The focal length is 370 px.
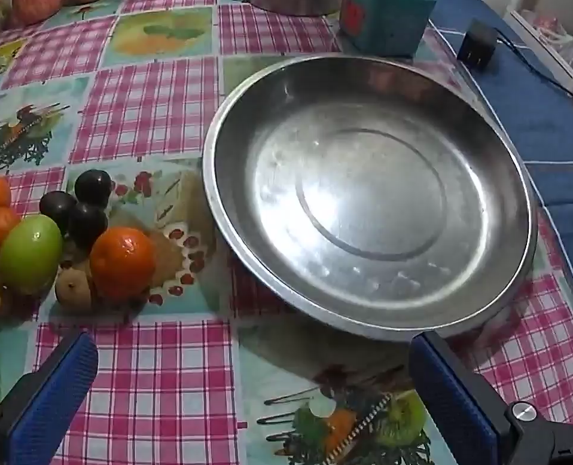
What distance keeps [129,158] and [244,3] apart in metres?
0.266

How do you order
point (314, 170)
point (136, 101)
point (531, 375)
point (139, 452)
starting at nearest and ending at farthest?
point (139, 452), point (531, 375), point (314, 170), point (136, 101)

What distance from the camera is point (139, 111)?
0.269 m

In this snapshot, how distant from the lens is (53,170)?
0.236 metres

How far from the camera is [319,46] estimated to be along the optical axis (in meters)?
0.330

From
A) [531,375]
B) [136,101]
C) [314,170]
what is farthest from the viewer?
[136,101]

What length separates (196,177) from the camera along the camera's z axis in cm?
24.2

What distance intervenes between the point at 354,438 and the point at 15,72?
450 millimetres

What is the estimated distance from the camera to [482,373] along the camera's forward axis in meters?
0.180

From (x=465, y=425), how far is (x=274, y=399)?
0.117 m

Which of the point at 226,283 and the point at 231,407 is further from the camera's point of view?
the point at 226,283

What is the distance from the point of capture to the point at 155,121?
0.265 m

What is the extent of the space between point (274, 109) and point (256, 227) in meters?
0.098

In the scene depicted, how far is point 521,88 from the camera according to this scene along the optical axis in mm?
344

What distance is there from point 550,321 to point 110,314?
28.8 cm

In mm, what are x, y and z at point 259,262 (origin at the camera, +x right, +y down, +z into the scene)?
(-13, 15, 183)

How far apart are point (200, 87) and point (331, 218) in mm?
161

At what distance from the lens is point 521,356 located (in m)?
0.186

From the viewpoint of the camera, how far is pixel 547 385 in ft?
0.573

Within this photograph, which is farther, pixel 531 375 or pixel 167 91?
pixel 167 91

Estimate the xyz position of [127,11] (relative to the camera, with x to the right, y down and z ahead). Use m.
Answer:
(-0.186, -0.270, 0.354)

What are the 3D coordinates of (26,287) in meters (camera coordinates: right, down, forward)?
(-0.148, 0.033, 0.170)
